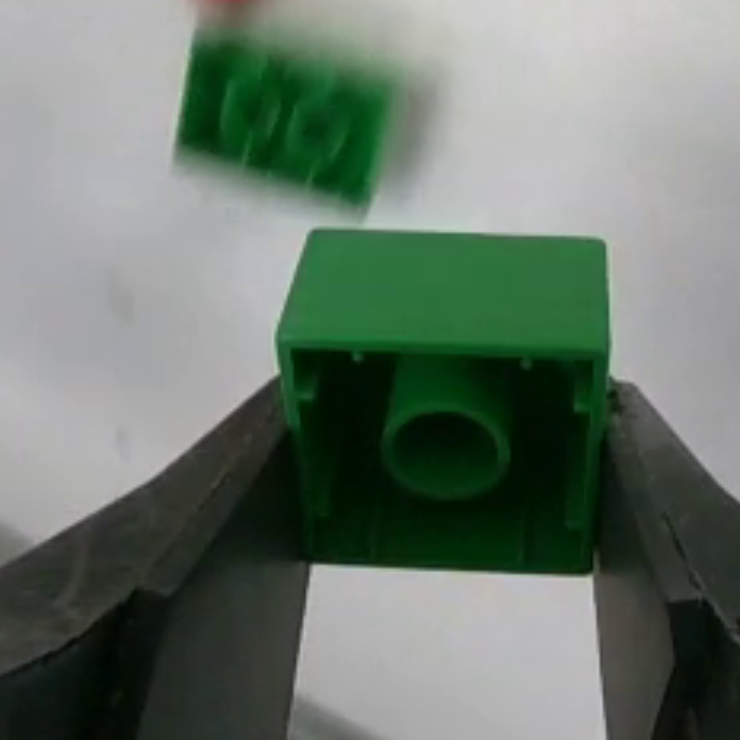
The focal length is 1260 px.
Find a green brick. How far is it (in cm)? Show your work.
Position in the image: (298, 116)
Edges: (187, 89), (384, 141)
Apparent size = sqrt((384 - 187)^2 + (141 - 89)^2) = 204 px
True size: about 4.7 cm
Distance from the camera = focal length * true size / apparent size = 1260 * 4.7 / 204 = 29.0 cm
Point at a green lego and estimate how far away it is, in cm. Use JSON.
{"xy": [441, 352], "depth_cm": 12.0}
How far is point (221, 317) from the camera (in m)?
0.314
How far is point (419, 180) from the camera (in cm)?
29.2
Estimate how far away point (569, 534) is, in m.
0.135
